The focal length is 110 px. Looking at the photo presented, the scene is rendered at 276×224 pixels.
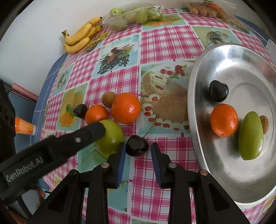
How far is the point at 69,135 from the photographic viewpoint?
0.079 m

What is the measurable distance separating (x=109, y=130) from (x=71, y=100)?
0.181 m

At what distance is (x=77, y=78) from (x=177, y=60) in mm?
263

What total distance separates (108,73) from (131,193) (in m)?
0.217

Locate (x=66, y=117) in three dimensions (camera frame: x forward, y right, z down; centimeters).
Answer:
(22.3, -17.9, -0.2)

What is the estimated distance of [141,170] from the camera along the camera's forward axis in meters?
0.126

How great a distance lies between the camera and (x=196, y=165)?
0.103 m

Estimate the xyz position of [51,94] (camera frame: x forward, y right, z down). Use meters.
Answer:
(0.320, -0.352, -0.100)

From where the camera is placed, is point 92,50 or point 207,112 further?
point 92,50

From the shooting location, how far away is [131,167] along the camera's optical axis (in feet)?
0.434

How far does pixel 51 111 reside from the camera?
280 millimetres

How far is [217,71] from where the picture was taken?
11.1cm

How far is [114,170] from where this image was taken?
73mm

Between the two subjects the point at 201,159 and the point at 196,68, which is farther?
the point at 196,68

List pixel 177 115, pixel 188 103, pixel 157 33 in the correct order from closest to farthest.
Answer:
pixel 188 103 → pixel 177 115 → pixel 157 33

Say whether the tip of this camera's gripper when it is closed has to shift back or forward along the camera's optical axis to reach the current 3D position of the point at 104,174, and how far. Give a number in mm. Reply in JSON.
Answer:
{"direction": "back", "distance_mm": 63}

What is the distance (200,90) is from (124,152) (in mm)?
112

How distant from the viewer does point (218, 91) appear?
9.5cm

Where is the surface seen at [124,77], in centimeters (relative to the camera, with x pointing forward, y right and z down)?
(17.7, -2.3, -7.2)

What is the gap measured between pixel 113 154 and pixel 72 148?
0.040 m

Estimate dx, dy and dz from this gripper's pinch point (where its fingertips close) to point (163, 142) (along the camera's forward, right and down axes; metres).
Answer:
(-0.003, 0.031, -0.007)

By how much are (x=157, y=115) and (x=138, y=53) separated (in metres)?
0.135

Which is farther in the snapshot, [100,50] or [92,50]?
[92,50]

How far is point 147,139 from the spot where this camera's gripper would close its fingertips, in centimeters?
1.6

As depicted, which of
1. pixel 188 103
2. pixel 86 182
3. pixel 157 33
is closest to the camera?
pixel 86 182

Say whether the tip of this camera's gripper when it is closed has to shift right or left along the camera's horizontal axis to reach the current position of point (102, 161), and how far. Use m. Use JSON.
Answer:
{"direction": "left", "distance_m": 0.056}

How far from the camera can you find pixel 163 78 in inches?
5.84
